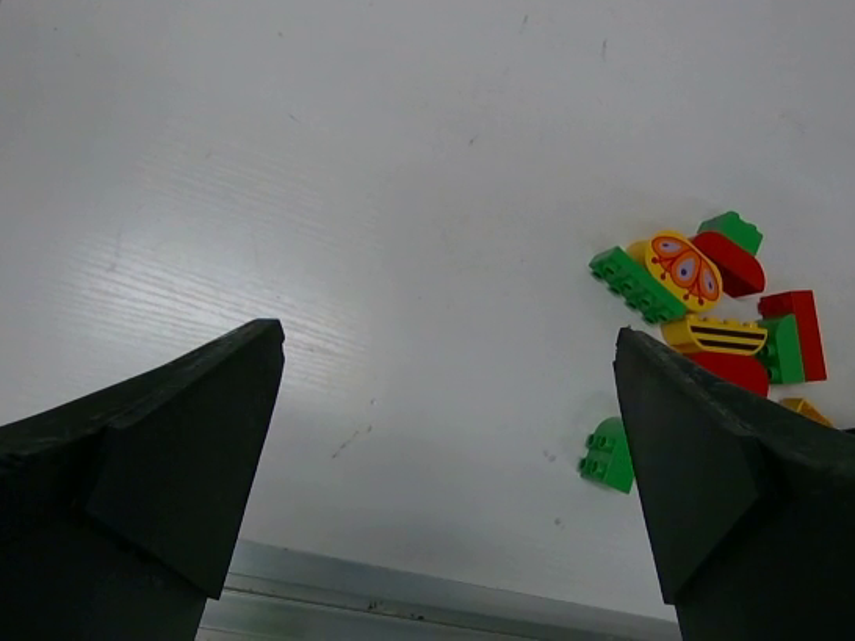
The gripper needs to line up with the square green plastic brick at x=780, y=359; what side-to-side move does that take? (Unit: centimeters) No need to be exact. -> My estimate is 21cm to the right.
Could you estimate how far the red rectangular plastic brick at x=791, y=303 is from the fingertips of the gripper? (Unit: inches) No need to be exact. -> Close to 14in.
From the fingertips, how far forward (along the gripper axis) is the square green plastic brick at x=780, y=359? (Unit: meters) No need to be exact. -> 0.14m from the fingertips.
